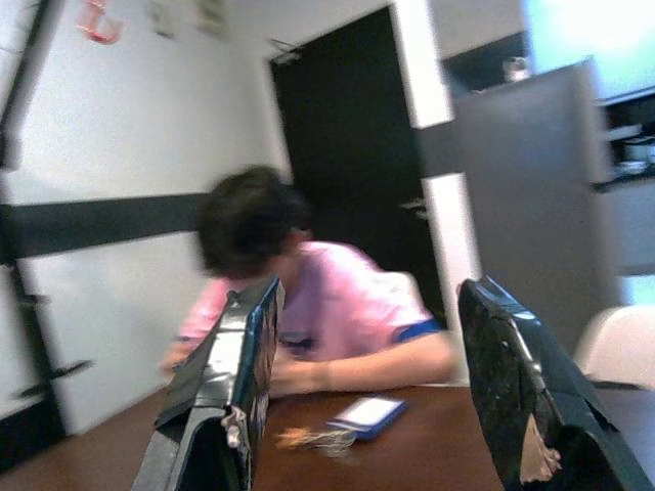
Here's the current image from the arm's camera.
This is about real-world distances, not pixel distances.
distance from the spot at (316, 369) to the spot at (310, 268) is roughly 180 mm
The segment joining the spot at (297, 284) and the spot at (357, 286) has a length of 106 mm.
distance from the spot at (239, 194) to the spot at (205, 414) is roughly 586 mm
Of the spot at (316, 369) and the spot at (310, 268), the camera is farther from the spot at (310, 268).
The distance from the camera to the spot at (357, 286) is 680 mm.
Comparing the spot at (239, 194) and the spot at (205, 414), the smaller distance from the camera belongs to the spot at (205, 414).
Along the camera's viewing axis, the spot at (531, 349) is 73 mm out.
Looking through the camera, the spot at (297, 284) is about 711 mm away.
